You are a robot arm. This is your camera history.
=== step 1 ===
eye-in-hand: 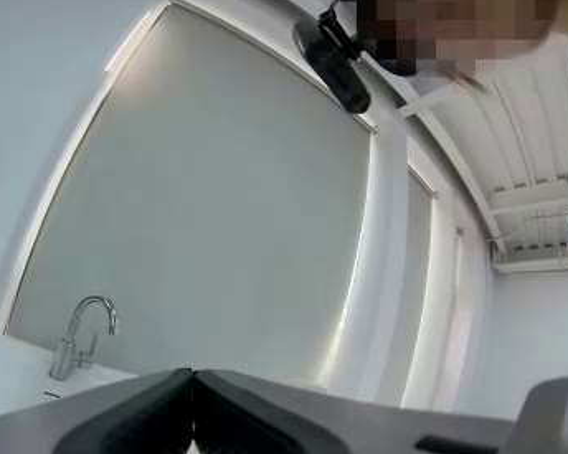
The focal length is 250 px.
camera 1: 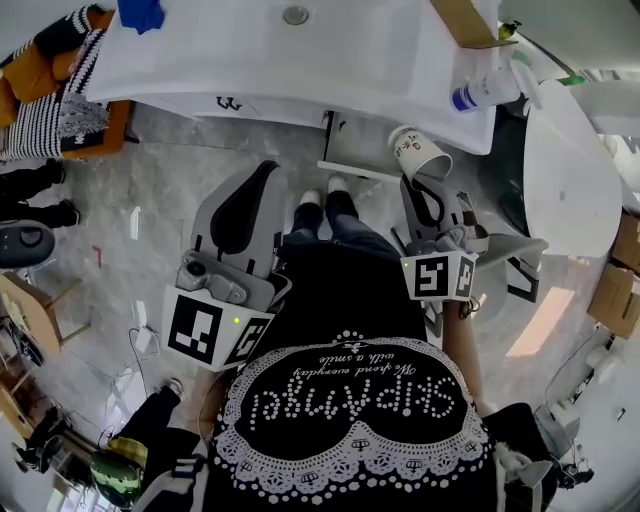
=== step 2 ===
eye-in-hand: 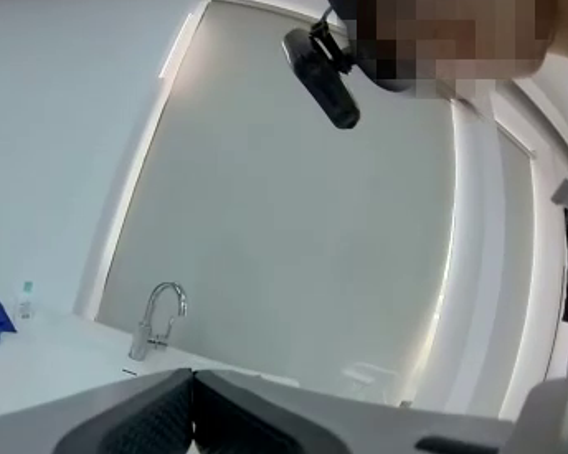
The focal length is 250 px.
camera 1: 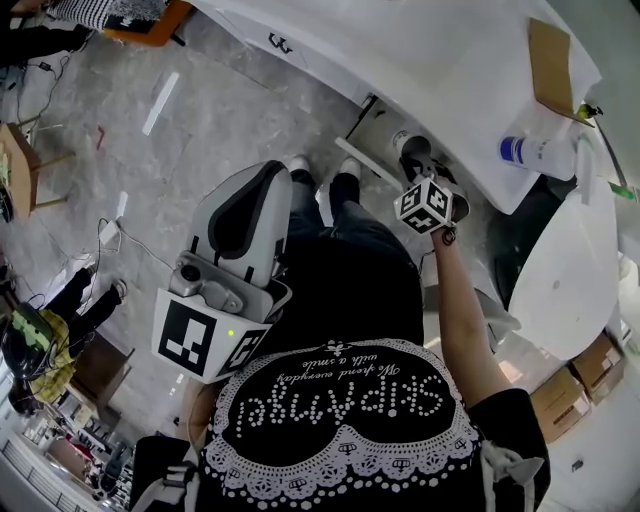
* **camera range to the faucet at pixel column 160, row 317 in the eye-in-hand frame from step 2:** 79cm.
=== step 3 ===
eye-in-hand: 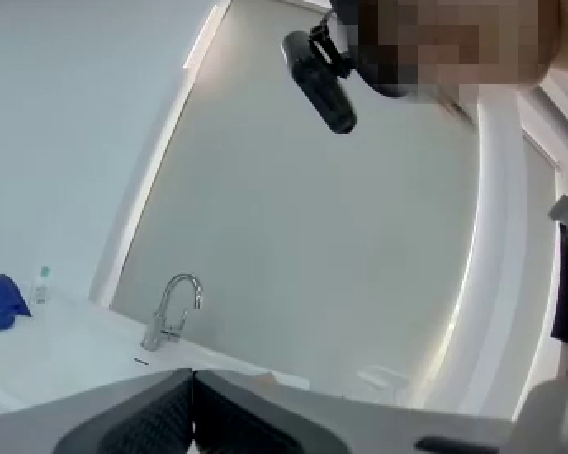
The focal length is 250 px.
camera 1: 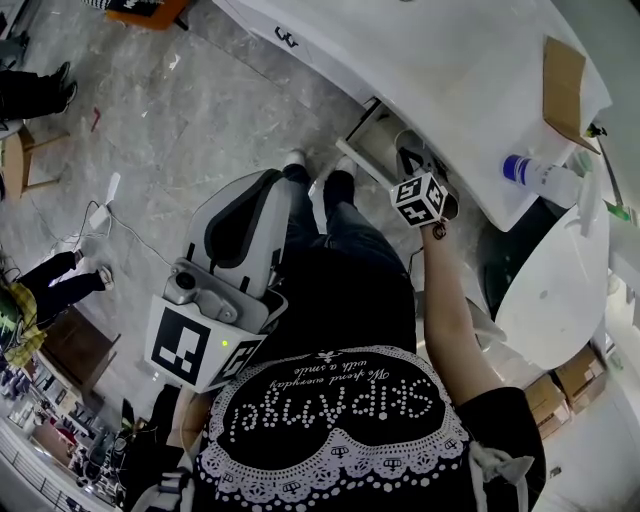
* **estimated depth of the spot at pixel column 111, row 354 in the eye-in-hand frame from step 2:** 52cm.
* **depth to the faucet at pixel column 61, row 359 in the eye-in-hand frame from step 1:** 38cm.
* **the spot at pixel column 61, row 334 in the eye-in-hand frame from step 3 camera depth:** 42cm.
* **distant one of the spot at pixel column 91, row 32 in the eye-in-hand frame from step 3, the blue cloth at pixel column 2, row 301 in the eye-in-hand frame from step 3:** The spot at pixel column 91, row 32 in the eye-in-hand frame from step 3.
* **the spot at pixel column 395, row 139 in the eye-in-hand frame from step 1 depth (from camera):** 181cm.
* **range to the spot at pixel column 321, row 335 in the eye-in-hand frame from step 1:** 131cm.
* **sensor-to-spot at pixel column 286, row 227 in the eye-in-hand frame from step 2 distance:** 100cm.
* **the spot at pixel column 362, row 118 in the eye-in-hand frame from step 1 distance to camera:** 183cm.
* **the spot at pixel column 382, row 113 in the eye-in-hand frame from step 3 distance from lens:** 118cm.
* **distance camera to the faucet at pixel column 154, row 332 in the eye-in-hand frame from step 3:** 58cm.
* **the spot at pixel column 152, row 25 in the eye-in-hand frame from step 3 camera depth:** 81cm.
